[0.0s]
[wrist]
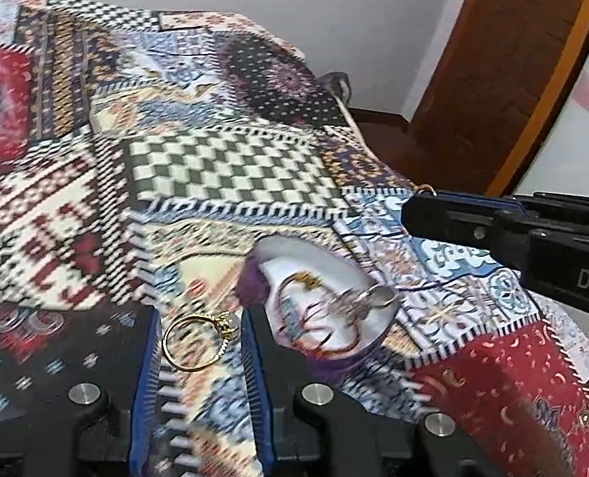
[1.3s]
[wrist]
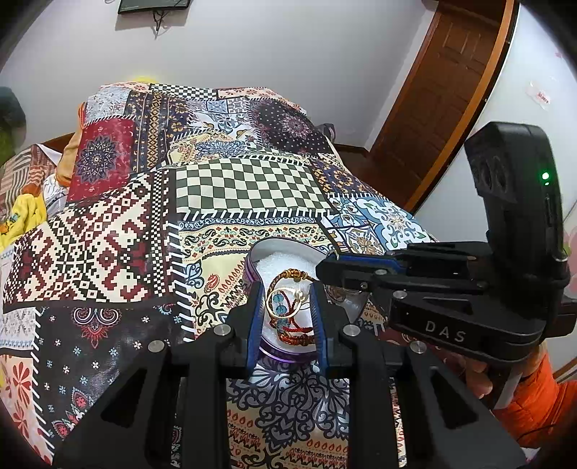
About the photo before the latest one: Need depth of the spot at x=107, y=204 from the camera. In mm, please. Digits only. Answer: 266
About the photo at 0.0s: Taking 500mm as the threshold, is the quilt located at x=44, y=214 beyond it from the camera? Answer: no
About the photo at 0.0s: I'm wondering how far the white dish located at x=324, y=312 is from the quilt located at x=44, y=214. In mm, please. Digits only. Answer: 194
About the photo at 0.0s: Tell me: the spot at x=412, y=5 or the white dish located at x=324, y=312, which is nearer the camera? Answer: white dish located at x=324, y=312
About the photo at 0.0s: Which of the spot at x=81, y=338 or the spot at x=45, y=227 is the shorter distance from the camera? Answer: spot at x=81, y=338
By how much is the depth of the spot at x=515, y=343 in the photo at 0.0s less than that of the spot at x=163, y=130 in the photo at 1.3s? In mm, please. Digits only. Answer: 100
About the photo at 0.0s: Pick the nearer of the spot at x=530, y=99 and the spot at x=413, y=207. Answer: spot at x=413, y=207
